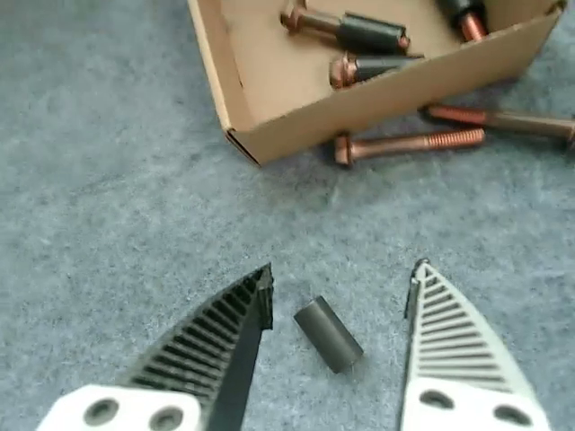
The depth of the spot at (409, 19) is 23.2 cm.
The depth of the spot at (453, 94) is 21.7 cm.
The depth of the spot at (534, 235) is 19.4 cm.
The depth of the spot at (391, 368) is 19.7 cm.
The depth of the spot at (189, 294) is 22.9 cm.
